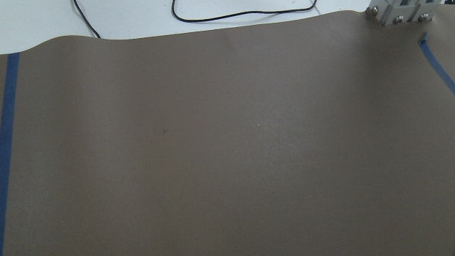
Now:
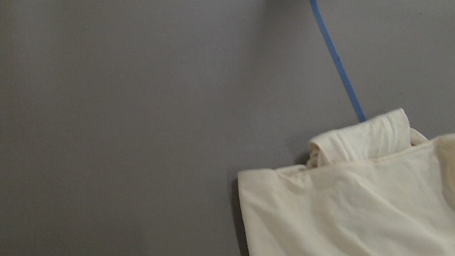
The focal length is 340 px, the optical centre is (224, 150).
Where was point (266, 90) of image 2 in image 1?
[402, 175]
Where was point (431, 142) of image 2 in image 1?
out of view
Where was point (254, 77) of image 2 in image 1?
[381, 160]
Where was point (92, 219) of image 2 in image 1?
out of view
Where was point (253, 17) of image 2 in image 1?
[359, 80]
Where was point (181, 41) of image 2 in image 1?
[279, 125]
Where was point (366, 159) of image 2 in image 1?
out of view
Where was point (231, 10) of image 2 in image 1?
[331, 75]
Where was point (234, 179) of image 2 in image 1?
out of view
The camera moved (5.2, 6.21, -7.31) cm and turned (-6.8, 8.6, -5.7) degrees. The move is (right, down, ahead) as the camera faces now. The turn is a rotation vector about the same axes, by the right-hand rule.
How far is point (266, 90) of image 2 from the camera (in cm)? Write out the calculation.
In image 1: (402, 175)
Lens distortion: small
Corrected for the turn = (402, 175) rotated by (6.8, -8.6, 5.7) degrees = (340, 148)
Disparity in x = 340 - 266 = 74 px
Pixels from centre = 340 - 224 = 116 px
Depth = (focal length * move right - pixels from centre * move ahead) / disparity = (340 * 5.2 - 116 * (-7.31)) / 74 = (1768 - (-847.96)) / 74 = 2615.96 / 74 = 35.4 cm
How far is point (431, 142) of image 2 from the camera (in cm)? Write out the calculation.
In image 1: out of view, so can't triangulate
Depth by eye: about 36.9 cm
